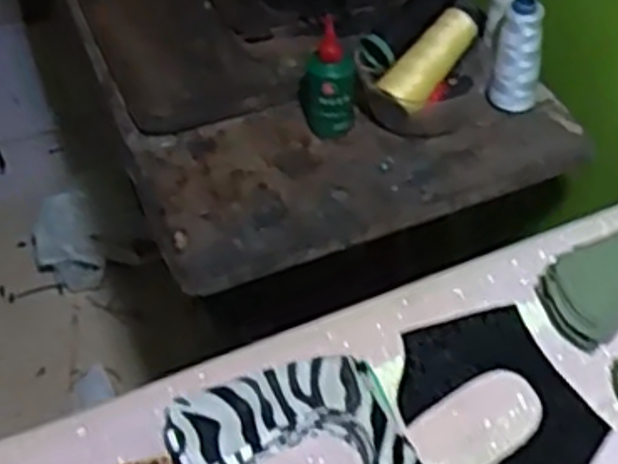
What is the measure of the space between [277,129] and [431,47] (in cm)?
15.6

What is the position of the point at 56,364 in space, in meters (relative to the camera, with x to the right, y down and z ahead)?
(-0.387, 0.203, 1.609)

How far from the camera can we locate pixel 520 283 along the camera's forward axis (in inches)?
27.90

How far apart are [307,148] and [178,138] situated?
4.37 inches

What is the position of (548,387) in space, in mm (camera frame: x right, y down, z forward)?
(170, 111, 666)

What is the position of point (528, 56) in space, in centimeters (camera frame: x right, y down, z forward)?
(19.4, -15.6, 81.8)

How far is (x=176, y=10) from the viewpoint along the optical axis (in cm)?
97.2

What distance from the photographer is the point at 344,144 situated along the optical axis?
0.853 meters

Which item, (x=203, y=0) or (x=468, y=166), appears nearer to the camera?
(x=468, y=166)

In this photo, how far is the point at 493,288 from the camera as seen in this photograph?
0.707 meters

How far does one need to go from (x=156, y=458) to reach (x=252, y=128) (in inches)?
12.94

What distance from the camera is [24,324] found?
5.385 ft

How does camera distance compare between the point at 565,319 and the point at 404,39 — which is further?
the point at 404,39

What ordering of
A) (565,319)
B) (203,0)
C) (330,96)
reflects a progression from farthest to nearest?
(203,0) > (330,96) > (565,319)

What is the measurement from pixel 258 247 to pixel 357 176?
108 mm

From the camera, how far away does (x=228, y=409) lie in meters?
0.630

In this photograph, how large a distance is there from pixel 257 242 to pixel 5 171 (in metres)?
1.156

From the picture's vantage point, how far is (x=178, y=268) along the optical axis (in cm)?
78.5

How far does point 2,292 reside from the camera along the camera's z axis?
1.675 m

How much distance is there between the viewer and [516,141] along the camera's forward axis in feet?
2.797

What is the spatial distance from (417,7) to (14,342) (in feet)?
3.315

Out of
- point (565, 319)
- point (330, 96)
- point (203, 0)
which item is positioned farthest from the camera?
point (203, 0)

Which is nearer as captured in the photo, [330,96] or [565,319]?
[565,319]
